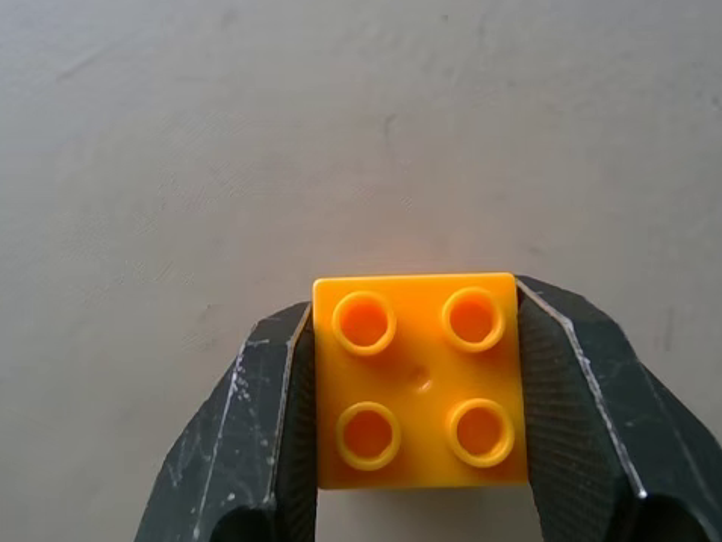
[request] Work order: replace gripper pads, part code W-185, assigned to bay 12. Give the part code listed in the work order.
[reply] W-185
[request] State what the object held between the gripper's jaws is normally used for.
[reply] It is a toy building brick, normally snapped together with others to build things.
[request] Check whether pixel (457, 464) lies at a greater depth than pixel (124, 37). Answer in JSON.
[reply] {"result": false}
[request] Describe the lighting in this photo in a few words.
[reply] Soft, diffuse and fairly even.
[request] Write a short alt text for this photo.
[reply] A dark, scratched gripper holds a yellow-orange toy brick with four round studs above a plain grey surface.
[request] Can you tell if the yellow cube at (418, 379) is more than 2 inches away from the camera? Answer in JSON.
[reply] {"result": true}
